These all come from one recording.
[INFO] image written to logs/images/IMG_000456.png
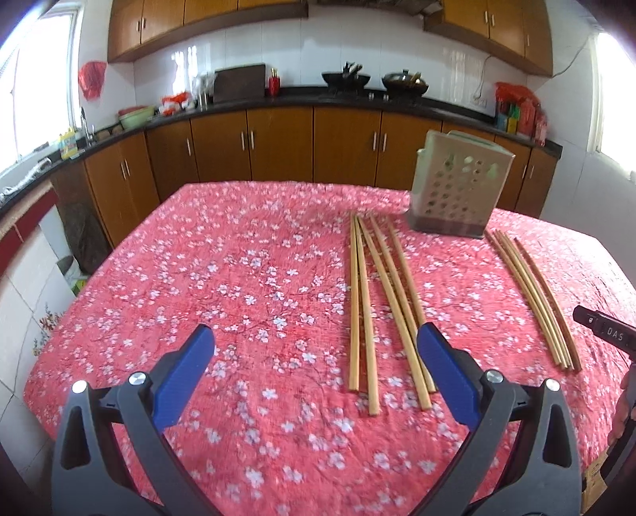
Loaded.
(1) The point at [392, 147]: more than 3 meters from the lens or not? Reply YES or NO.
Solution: NO
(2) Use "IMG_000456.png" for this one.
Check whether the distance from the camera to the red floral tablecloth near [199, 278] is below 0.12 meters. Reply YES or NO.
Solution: NO
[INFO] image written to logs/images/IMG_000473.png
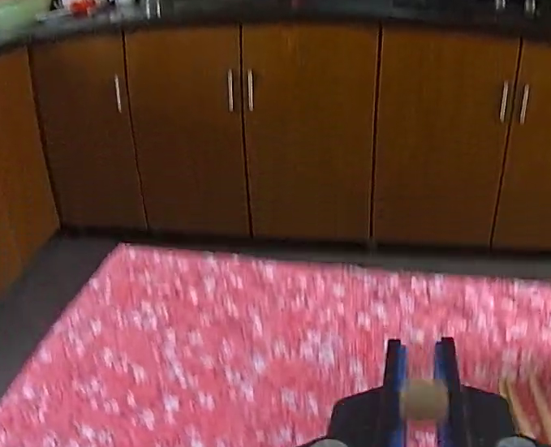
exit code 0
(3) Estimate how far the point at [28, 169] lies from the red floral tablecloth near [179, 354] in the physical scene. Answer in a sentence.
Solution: The actual distance between the red floral tablecloth near [179, 354] and the point at [28, 169] is close to 1.483 meters.
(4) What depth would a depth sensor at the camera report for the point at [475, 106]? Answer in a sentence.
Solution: In this image, the depth of the point at [475, 106] is roughly 1.271 meters.
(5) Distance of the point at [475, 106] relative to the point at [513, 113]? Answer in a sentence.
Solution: The point at [513, 113] and the point at [475, 106] sit about 0.111 meters from each other.
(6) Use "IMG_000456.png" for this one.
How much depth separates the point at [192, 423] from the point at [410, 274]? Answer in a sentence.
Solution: Subtracting the depth of the point at [192, 423] from that of the point at [410, 274] gives 0.123 meters.
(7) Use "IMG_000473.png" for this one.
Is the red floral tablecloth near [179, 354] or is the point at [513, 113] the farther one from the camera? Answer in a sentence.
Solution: Looking at the red floral tablecloth near [179, 354] and the point at [513, 113], the one further back is the point at [513, 113].
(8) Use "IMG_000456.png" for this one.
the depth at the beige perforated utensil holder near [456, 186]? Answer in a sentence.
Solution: Along the camera's viewing axis, the beige perforated utensil holder near [456, 186] is 0.278 meters out.
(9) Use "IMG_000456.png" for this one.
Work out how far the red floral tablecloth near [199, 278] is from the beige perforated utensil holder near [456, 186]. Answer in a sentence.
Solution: Between the red floral tablecloth near [199, 278] and the beige perforated utensil holder near [456, 186], the distance is 0.339 meters.
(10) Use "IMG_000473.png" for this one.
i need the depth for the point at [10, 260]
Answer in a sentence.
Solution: The picture puts the point at [10, 260] at a depth of 1.505 meters.
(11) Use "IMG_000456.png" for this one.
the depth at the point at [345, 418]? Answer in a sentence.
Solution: The point at [345, 418] appears at a camera distance of 0.141 meters.
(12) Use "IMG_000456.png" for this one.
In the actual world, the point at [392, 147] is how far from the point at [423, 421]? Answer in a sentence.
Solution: Measured point to point, the point at [392, 147] and the point at [423, 421] are 1.431 meters apart.
